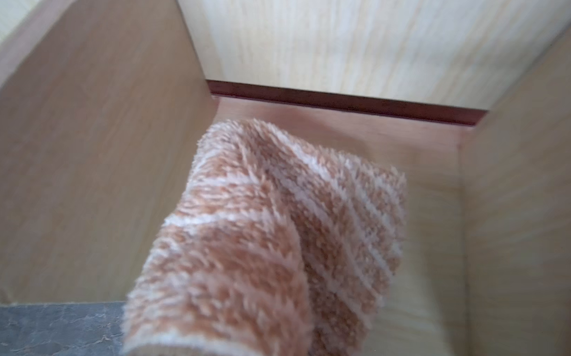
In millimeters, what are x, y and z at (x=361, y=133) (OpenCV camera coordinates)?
(55, -31, 176)

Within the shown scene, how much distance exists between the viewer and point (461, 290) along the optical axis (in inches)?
5.22

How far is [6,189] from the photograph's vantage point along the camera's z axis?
6.2cm

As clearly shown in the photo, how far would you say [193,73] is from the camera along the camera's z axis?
15.1cm

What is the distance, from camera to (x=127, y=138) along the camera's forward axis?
0.104 m

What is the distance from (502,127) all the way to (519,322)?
0.084m

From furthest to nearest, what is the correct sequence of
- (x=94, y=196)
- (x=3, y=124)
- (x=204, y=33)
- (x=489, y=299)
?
(x=204, y=33) > (x=489, y=299) > (x=94, y=196) > (x=3, y=124)

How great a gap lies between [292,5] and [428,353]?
17.6 cm

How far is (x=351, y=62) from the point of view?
0.444 ft

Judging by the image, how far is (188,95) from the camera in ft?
0.489

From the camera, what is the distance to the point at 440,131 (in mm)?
173

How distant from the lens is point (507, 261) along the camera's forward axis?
10.8cm

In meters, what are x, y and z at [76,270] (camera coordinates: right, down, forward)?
(-0.083, 0.035, 0.088)

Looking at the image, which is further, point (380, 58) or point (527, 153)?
point (380, 58)

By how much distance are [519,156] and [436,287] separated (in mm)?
72

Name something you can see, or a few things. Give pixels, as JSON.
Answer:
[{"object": "striped cloth", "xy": [267, 245]}]

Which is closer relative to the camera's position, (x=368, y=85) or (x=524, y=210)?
(x=524, y=210)

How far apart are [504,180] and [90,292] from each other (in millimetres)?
194
